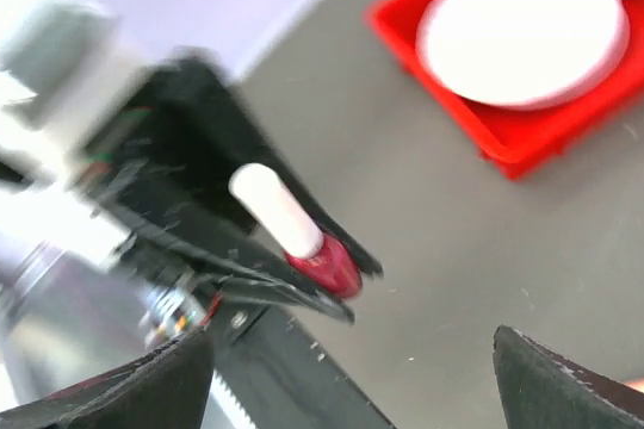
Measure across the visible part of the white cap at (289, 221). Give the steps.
Actual size ≈ 4.8 cm
Opposite edges: (239, 168), (317, 251)
Apparent size = √((317 − 239)² + (251 − 168)²) = 114 px
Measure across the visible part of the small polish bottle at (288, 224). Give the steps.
Actual size ≈ 7.9 cm
Opposite edges: (237, 169), (355, 296)
Apparent size = √((355 − 237)² + (296 − 169)²) = 173 px
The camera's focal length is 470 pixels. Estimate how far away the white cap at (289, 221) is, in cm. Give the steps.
Depth = focal length × actual size ÷ apparent size = 470 × 4.8 ÷ 114 = 19.8 cm
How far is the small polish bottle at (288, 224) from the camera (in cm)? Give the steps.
Depth = focal length × actual size ÷ apparent size = 470 × 7.9 ÷ 173 = 21.5 cm
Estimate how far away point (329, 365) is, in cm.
51.8
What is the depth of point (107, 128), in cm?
17.5
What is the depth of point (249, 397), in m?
0.535
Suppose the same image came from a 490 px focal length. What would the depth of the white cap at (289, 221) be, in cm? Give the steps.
Depth = focal length × actual size ÷ apparent size = 490 × 4.8 ÷ 114 = 20.6 cm
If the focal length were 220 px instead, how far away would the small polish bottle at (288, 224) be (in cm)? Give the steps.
Depth = focal length × actual size ÷ apparent size = 220 × 7.9 ÷ 173 = 10.0 cm
